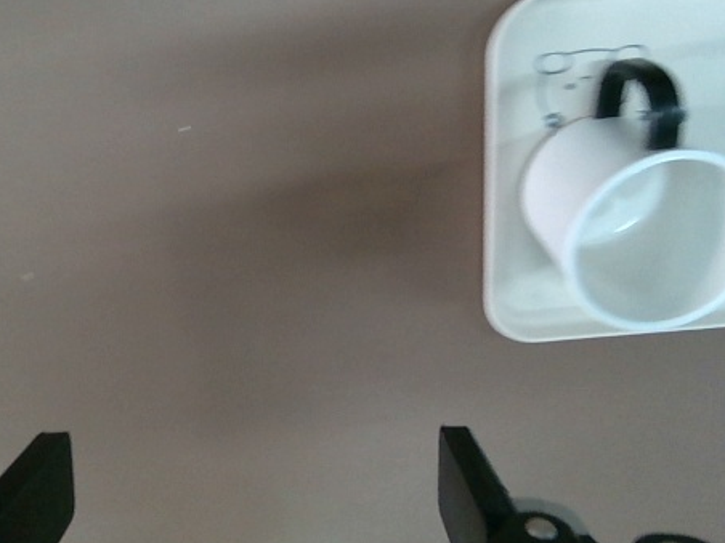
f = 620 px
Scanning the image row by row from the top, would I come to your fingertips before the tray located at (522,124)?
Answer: No.
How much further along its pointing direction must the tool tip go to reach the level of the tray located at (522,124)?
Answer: 19.8 cm.
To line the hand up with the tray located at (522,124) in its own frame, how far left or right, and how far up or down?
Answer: Right by 13.7 cm, up by 9.3 cm.
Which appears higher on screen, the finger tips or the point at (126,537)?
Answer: The finger tips.
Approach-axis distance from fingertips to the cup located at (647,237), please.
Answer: 22.1 cm.
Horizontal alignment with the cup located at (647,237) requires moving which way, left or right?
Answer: Right.
